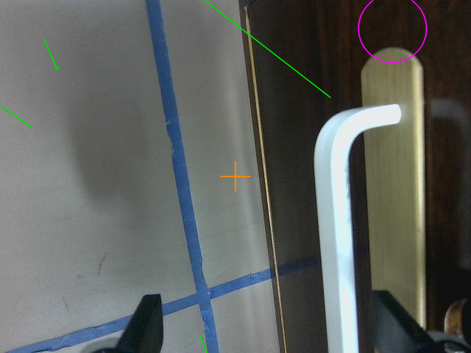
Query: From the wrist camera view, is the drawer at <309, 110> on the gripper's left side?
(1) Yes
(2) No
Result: (2)
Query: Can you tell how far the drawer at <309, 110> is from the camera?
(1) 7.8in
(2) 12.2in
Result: (1)
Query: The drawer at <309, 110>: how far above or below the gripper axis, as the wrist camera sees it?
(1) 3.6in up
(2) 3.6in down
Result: (1)
